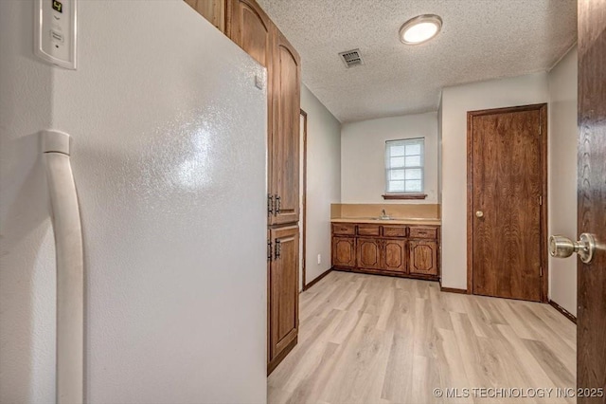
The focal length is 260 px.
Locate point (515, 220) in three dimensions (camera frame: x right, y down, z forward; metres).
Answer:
(2.38, 0.21, 2.91)

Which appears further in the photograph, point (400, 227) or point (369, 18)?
point (400, 227)

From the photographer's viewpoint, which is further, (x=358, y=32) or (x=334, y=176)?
(x=334, y=176)

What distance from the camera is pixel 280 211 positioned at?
1.73 meters

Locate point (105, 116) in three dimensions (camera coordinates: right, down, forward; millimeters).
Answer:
(-341, -148, 449)

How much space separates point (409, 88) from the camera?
3.27m

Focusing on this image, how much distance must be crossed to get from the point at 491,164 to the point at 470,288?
1.47 meters

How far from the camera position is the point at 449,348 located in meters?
1.92

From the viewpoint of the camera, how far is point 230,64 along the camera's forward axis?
76 cm

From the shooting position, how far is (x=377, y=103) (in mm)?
3770

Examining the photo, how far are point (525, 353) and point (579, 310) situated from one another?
1.63 m

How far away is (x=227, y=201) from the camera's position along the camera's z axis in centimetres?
75

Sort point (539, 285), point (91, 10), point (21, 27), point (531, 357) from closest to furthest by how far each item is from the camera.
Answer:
point (21, 27), point (91, 10), point (531, 357), point (539, 285)

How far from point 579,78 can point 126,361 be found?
126cm

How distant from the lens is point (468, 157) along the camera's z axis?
309cm

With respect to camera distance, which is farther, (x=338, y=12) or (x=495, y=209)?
(x=495, y=209)

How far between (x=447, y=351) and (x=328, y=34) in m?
2.66

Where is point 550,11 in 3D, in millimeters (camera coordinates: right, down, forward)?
(1834, -1406, 1923)

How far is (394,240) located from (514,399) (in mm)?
2397

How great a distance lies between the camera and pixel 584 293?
67 cm

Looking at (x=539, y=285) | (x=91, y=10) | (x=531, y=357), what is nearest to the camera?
(x=91, y=10)

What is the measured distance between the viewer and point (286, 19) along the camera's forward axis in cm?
204

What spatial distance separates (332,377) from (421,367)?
1.97 ft
